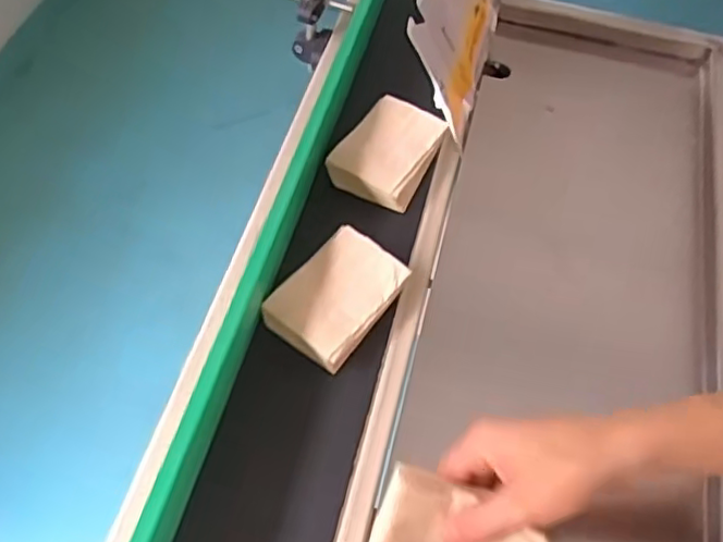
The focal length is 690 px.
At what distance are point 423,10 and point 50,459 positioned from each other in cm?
207.8

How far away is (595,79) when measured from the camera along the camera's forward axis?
80.7 cm

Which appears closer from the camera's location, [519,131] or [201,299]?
[519,131]

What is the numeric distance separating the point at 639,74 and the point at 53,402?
199.7 cm

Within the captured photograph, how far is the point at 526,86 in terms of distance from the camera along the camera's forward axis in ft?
2.686

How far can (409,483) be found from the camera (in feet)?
1.395

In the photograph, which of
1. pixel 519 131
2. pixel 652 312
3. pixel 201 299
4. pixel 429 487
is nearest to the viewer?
pixel 429 487

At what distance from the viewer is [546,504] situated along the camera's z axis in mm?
393

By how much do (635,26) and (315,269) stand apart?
47.3 cm

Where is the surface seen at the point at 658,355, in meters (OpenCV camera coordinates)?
(0.523, 0.149, 1.212)

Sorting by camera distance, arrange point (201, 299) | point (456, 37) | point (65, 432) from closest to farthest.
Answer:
point (456, 37) → point (65, 432) → point (201, 299)

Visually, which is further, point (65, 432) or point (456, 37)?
point (65, 432)

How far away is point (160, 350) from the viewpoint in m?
2.418

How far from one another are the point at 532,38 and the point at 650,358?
0.678 metres

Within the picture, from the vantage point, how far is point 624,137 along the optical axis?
35.10 inches

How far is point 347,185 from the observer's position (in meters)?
0.624

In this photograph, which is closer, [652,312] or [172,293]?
[652,312]

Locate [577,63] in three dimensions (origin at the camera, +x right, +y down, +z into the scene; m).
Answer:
(0.251, -0.241, 0.799)

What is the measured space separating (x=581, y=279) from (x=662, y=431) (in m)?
0.734

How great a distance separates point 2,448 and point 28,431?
0.260 feet

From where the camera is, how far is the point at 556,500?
0.392m

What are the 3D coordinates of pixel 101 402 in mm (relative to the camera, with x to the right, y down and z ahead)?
(-861, 435, 2281)

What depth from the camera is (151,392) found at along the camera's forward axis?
7.851 feet
